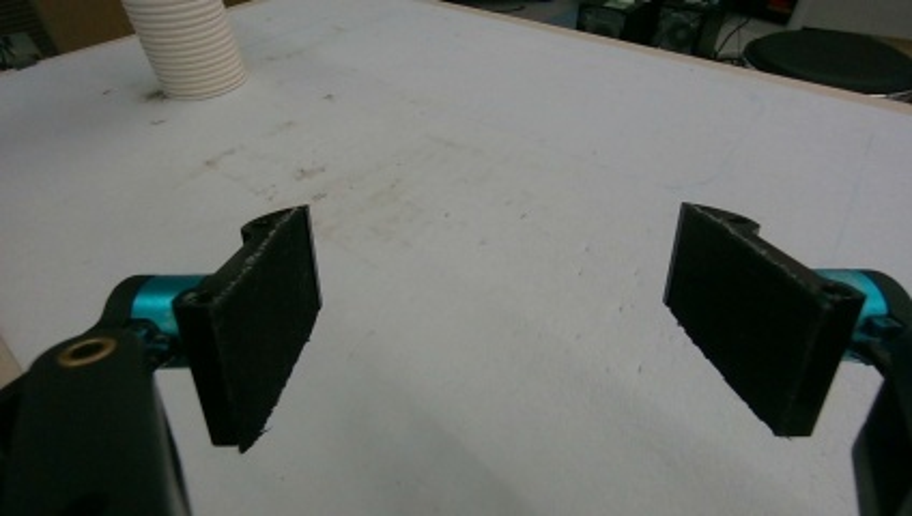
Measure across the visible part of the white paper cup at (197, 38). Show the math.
Physical span: about 6.9 cm
Edge pixels: (147, 55), (228, 28)
Span in pixels = sqrt((228 - 147)^2 + (55 - 28)^2) = 85 px
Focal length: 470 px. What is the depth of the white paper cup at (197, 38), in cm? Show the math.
Depth = focal length * physical span / span in pixels = 470 * 6.9 / 85 = 38.2 cm
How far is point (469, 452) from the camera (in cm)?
17.4
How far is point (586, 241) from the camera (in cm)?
25.5
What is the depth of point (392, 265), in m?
0.246
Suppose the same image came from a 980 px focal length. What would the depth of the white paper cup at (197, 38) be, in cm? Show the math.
Depth = focal length * physical span / span in pixels = 980 * 6.9 / 85 = 79.6 cm
